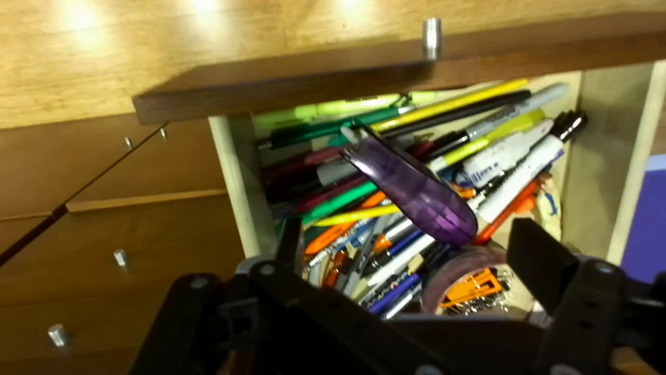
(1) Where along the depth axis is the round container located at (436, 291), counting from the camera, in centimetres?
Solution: 34 cm
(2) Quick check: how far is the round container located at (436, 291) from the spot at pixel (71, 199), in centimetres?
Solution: 67 cm
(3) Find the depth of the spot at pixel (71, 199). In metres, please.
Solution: 0.68 m
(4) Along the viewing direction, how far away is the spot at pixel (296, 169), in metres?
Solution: 0.33 m
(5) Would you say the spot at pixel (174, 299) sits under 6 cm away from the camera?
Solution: no
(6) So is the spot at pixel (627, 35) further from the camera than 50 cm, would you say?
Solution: no
